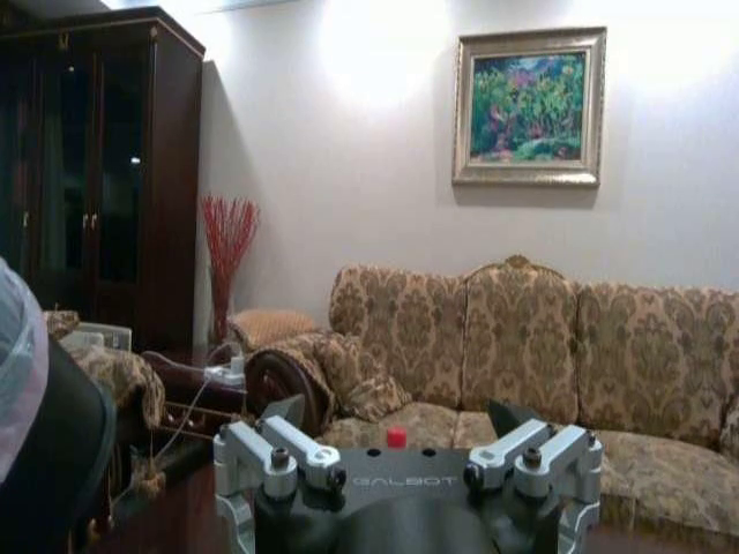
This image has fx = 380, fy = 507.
What's the depth of the point at (497, 208) in this frame? -> 2.13 m
Between the point at (173, 317) and the point at (380, 356), which is nearer the lens? -> The point at (380, 356)
Ranking the point at (547, 152) and the point at (296, 359) by distance from the camera, which comes out farther? -> The point at (547, 152)
What's the range from the camera to the point at (626, 402)? -> 1.60 m
What's the range from the camera to the point at (392, 139)? -> 2.28 m
Quick check: how far is the point at (547, 152) from the point at (173, 317)? -> 2.43 m
